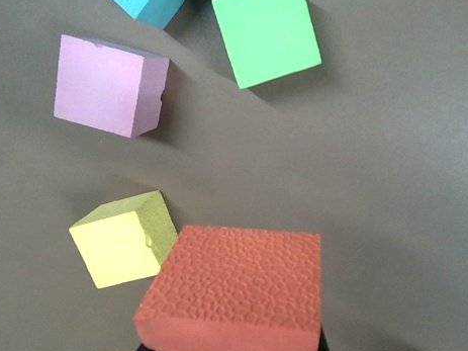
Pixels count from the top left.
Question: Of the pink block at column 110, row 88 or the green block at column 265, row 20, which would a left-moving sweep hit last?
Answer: the pink block

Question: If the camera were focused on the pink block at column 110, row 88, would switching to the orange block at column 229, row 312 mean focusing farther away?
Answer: no

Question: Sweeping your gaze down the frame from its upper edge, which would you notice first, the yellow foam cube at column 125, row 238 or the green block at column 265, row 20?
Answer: the green block

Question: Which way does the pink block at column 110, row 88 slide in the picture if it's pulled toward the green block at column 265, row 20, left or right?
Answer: right

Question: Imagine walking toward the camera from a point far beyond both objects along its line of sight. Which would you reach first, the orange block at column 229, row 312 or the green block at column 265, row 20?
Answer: the green block

